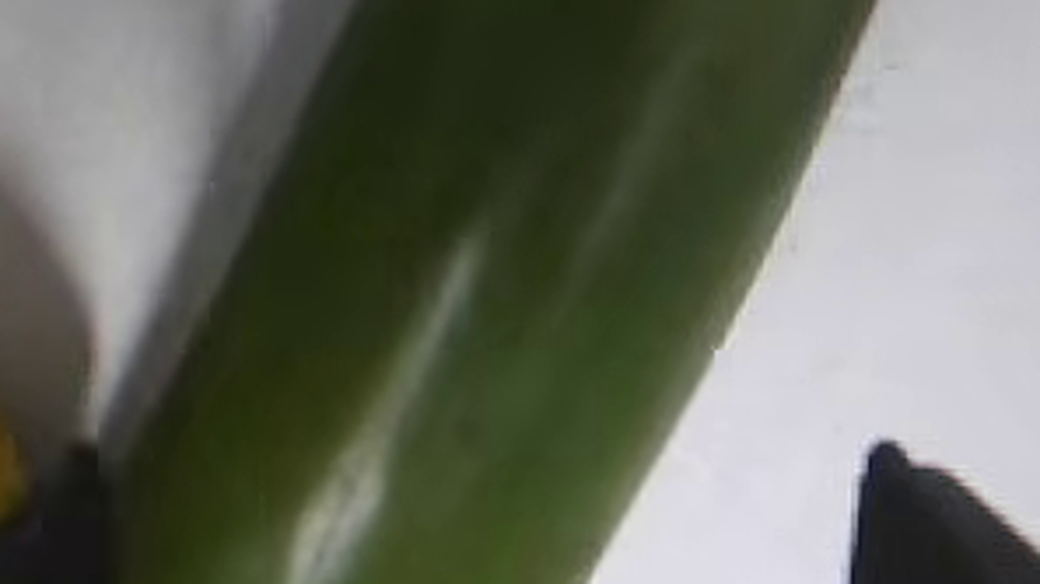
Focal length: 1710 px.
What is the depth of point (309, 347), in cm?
15.2
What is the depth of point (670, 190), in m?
0.148
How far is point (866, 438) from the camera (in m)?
0.196
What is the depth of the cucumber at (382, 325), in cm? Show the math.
Actual size ≈ 4.4 cm
Edge pixels: (235, 252), (652, 459)
Size in pixels = √((652 − 235)² + (459 − 252)²) = 466 px
Depth = focal length × actual size ÷ size in pixels = 1710 × 4.4 ÷ 466 = 16.1 cm
